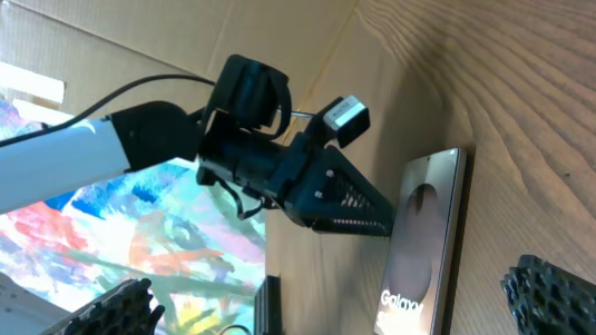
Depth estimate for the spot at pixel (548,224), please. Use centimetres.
20.3
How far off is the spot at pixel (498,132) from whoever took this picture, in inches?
10.3
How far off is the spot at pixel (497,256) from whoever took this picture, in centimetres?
22.9
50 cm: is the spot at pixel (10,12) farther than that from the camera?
yes
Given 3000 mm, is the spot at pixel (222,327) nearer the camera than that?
yes
